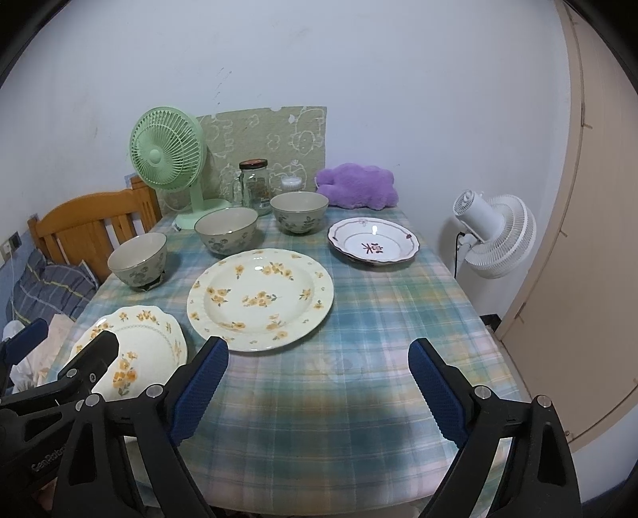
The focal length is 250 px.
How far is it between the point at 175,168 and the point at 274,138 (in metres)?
0.300

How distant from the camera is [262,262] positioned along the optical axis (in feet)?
1.312

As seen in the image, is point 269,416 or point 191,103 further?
point 191,103

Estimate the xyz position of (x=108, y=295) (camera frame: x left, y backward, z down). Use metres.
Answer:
(0.410, -0.351, 0.045)

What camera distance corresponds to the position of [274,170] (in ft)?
2.205

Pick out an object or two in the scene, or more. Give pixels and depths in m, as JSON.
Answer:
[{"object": "table", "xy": [359, 319], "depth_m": 0.334}, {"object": "white fan", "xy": [497, 239], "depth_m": 0.583}]

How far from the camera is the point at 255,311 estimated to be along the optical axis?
33.6 centimetres

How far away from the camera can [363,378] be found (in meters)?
0.259

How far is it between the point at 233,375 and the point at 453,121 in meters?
0.860

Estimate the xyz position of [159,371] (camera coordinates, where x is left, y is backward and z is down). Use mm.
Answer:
(194, -239, 121)

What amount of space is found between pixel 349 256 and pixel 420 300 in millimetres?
155

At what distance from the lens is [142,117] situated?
363mm

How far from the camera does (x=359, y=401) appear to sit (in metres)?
0.235

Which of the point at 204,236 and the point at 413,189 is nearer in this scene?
the point at 204,236

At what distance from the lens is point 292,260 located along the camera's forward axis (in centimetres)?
39.2

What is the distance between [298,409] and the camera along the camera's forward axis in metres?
0.229

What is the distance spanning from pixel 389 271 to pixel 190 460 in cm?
41.0

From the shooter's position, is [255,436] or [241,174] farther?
[241,174]
